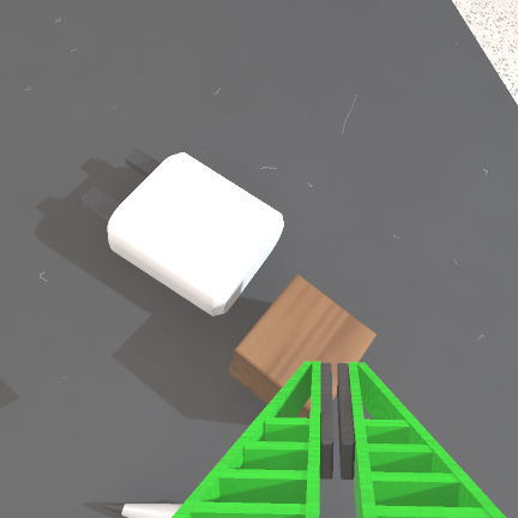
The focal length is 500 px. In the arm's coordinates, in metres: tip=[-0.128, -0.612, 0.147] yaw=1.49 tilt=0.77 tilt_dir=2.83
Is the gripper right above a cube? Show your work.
Cube: pixel (297, 341)
Where the gripper would land if it went straight down: (282, 419)
Gap right in the picture ≈ -0.002 m
Gap up in the picture ≈ 0.019 m
Picture right, in the arm's axes = (cos(yaw), sin(yaw)) = (cos(1.49), sin(1.49)) = (0.081, 0.997)
Picture up, in the arm's axes = (-sin(yaw), cos(yaw)) = (-0.997, 0.081)
Move = gap right * picture right + gap up * picture up = -0.002 * (0.081, 0.997) + 0.019 * (-0.997, 0.081) = (-0.019, 0.000) m
Target = tip + move = (-0.128, -0.612) + (-0.019, 0.000) = (-0.147, -0.612) m
Length of the move = sqrt((-0.019)^2 + 0.000^2) = 0.019 m
Lined up (within 0.02 m)? 0.019 < 0.02, so yes
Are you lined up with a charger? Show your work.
Charger: pixel (190, 229)
Where the gripper would land if it went straight down: (282, 419)
Gap right in the picture ≈ -0.037 m
Gap up in the picture ≈ 0.054 m
Picture right, in the arm's axes = (cos(yaw), sin(yaw)) = (cos(1.49), sin(1.49)) = (0.081, 0.997)
Picture up, in the arm's axes = (-sin(yaw), cos(yaw)) = (-0.997, 0.081)
Move = gap right * picture right + gap up * picture up = -0.037 * (0.081, 0.997) + 0.054 * (-0.997, 0.081) = (-0.057, -0.033) m
Target = tip + move = (-0.128, -0.612) + (-0.057, -0.033) = (-0.185, -0.645) m
Length of the move = sqrt((-0.057)^2 + (-0.033)^2) = 0.066 m
Lined up (within 0.02 m)? 0.066 >= 0.02, so no
